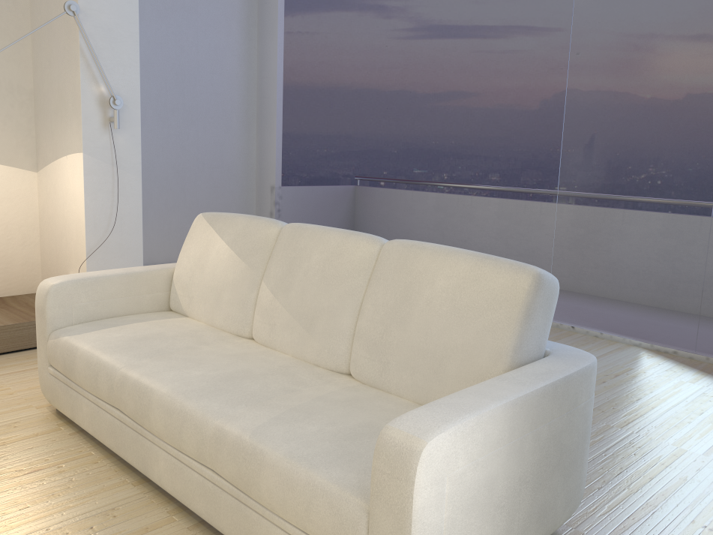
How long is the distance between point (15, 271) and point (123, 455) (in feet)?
7.87

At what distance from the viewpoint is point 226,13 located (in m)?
6.38

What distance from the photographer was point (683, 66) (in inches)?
152

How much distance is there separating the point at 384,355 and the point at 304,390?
0.28m

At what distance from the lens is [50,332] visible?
2833mm

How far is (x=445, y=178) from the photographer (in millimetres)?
9846

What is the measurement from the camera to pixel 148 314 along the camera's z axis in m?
3.08

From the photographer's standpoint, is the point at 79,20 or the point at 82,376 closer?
the point at 82,376

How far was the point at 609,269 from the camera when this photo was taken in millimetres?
4315

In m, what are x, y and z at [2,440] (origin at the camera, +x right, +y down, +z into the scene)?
(-1.37, 0.67, 2.59)

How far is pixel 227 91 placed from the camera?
21.4 feet

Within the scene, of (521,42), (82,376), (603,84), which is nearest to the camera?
(82,376)

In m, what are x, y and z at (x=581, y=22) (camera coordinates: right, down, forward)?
(1.46, -1.59, 4.29)

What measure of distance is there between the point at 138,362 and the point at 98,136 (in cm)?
188

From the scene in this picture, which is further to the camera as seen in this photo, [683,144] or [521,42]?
[521,42]

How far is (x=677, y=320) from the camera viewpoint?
404 cm

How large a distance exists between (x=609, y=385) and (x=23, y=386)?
9.52 feet

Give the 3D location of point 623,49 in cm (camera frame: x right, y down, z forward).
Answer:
(166, -136, 411)

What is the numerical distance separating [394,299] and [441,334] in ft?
0.76

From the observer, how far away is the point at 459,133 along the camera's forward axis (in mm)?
9718

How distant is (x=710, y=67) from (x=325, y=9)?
6843 mm

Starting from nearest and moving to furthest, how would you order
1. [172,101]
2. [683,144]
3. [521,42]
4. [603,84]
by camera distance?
[683,144], [603,84], [172,101], [521,42]

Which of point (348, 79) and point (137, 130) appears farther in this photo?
point (348, 79)
